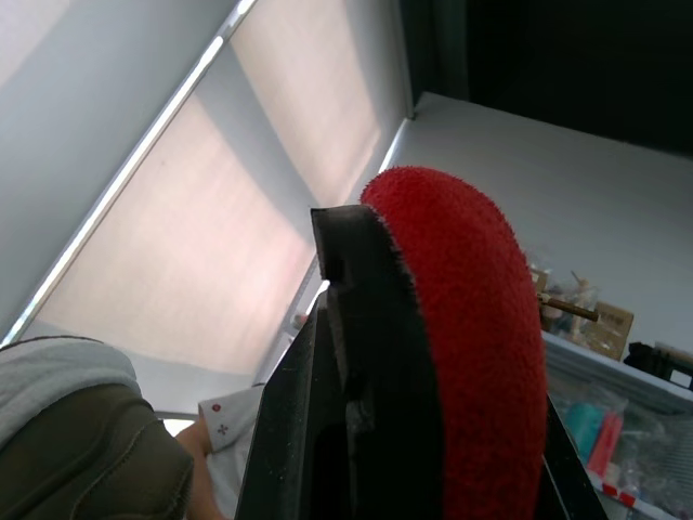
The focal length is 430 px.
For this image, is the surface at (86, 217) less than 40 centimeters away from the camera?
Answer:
no
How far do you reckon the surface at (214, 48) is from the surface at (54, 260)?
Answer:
around 64.9 centimeters
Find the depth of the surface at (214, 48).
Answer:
around 109.5 centimeters
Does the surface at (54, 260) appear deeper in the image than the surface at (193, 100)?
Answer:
no
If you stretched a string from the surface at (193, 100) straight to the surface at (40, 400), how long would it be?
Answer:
around 107.0 centimeters
